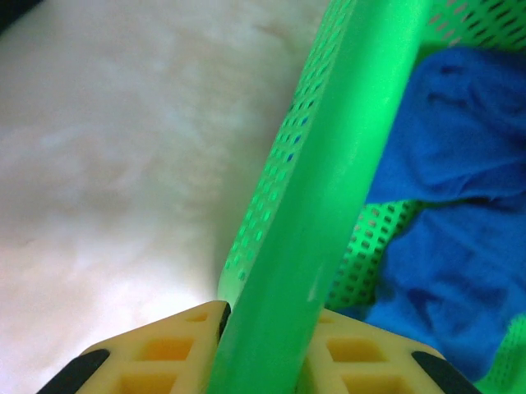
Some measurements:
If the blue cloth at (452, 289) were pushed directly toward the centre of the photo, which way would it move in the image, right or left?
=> left
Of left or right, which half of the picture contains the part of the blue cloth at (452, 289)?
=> right
